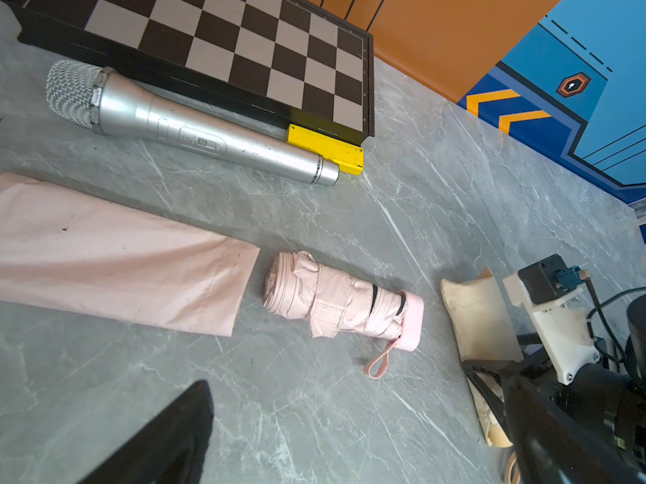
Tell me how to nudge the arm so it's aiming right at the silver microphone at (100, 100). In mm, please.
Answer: 193 mm to the left, 65 mm up
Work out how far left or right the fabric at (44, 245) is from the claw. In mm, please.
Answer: 209 mm to the left
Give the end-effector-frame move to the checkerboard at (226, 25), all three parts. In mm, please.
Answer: 136 mm to the left, 119 mm up, 294 mm forward
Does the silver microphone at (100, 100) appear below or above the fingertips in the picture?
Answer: above
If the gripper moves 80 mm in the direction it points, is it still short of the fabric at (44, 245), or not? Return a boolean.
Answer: true
